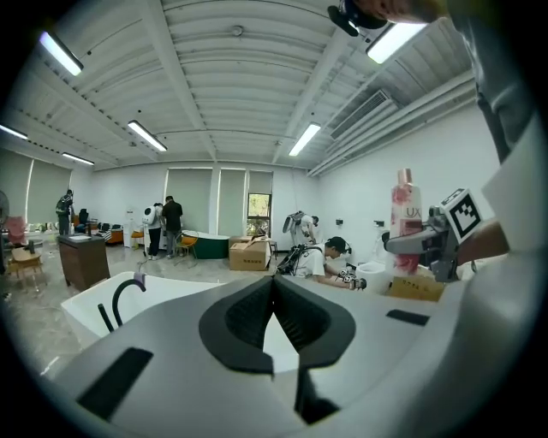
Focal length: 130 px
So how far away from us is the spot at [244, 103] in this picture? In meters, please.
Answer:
The depth is 1.548 meters.
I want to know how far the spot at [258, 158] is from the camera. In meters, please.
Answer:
I'd estimate 3.382 meters.
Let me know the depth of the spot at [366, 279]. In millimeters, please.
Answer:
It's about 1329 millimeters away.
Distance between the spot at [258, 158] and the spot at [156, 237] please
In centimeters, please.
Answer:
Roughly 321.8 centimeters in a straight line.
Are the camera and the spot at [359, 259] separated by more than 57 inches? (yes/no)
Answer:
Yes.
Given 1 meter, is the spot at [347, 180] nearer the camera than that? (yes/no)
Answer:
No.
